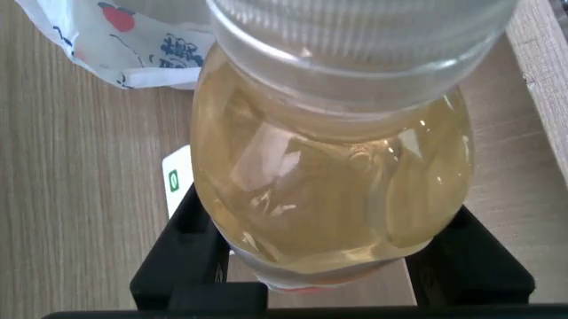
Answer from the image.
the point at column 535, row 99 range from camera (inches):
7.9
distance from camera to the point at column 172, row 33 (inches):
12.0
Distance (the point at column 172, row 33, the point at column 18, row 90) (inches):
5.8
